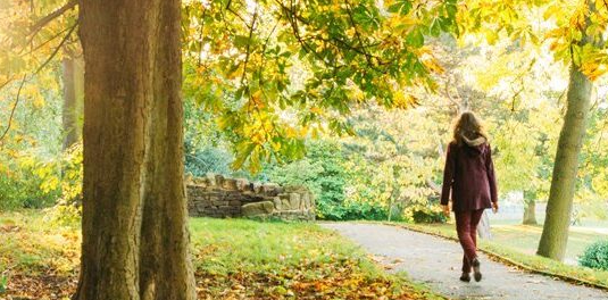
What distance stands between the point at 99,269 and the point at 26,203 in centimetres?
1592

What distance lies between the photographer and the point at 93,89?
4.14m

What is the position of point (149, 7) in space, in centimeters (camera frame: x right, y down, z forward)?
(-99, -91, 413)

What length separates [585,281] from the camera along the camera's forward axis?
8.00 metres

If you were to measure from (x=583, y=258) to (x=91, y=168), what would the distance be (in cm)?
1417

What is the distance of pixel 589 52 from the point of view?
16.1 ft

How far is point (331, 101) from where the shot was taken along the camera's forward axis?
628 cm

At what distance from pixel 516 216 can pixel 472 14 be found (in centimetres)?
4428

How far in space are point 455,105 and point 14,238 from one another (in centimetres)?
1316

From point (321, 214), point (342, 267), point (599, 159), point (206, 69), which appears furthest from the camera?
point (321, 214)

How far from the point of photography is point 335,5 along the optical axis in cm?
671

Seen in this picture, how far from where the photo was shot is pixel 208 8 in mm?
7934

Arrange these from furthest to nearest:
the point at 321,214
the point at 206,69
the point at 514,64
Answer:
the point at 321,214, the point at 514,64, the point at 206,69

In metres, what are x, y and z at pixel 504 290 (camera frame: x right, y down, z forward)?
(2.30, 1.61, 7.43)

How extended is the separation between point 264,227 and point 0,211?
7339 mm

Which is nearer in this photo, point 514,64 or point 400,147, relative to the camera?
point 514,64

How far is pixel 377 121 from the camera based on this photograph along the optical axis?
2286cm

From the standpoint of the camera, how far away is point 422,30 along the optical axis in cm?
438

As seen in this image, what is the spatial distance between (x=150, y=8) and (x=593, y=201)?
22.5 m

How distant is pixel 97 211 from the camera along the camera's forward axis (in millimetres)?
4148

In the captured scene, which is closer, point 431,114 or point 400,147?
point 431,114

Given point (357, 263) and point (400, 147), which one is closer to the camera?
point (357, 263)

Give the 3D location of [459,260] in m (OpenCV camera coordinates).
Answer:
(2.37, 1.69, 9.84)
